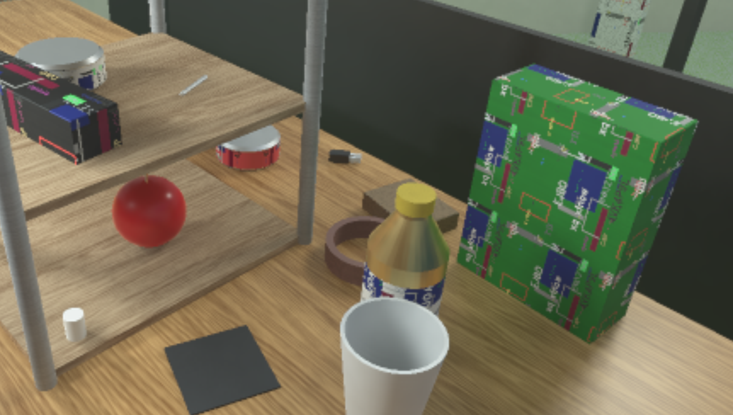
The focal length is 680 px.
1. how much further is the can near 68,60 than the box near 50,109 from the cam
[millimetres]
97 mm
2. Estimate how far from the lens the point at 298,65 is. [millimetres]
1429 mm
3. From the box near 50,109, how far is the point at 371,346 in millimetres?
318 mm
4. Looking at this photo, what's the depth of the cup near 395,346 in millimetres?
558 mm
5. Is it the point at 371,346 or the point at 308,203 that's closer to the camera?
The point at 371,346
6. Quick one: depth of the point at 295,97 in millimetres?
660 mm
